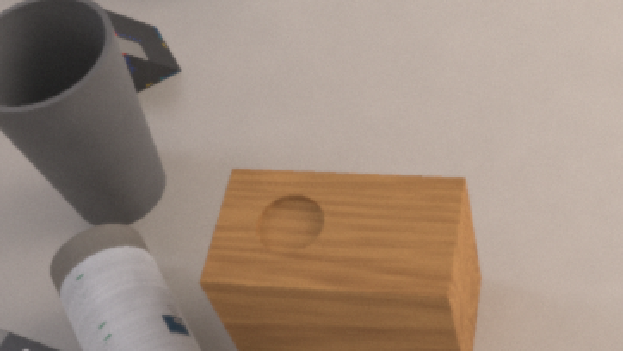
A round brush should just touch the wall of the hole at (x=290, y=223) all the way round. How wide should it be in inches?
Roughly 1 in
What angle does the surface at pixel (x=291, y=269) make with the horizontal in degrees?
Roughly 0 degrees
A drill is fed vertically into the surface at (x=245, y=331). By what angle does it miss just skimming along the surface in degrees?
Roughly 0 degrees
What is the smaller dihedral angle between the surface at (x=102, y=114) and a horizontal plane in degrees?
Roughly 84 degrees
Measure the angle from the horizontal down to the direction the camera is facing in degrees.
Roughly 52 degrees
